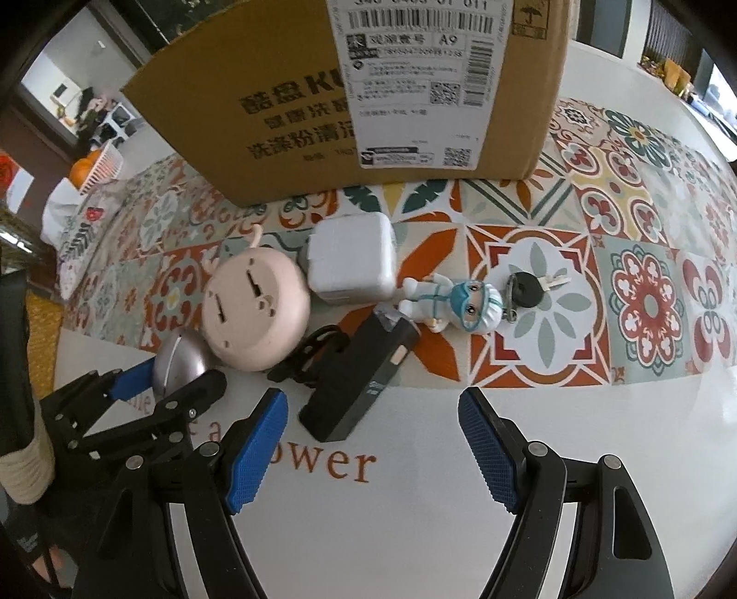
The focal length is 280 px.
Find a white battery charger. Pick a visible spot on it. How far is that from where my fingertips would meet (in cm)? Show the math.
Where the fingertips would meet: pixel (375, 395), depth ≈ 12.9 cm
White battery charger: pixel (351, 252), depth ≈ 14.2 cm
Ahead = object depth - fingertip depth = 14.2 - 12.9 = 1.3 cm
Right of the fingertips ≈ -1.2 cm
Down from the fingertips ≈ -6.9 cm
Straight-line distance = √(ahead² + right² + down²) = √(1.3² + (-1.2)² + (-6.9)²) = 7.1 cm
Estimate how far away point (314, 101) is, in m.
0.11
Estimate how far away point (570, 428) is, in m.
0.12
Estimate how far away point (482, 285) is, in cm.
12.6
